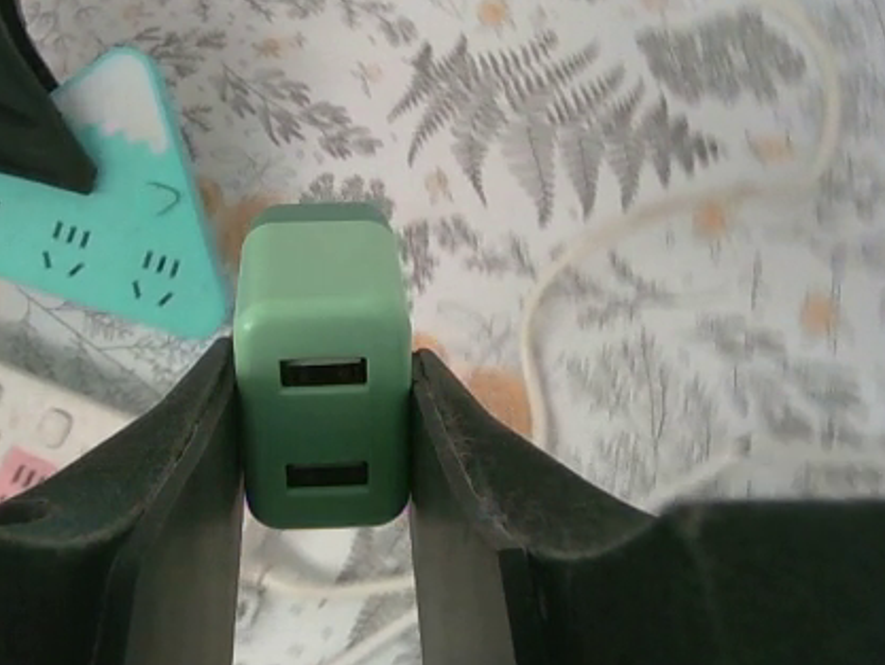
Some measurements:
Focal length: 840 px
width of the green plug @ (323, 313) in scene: 26 mm
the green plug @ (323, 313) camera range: 122 mm
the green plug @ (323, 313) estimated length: 57 mm
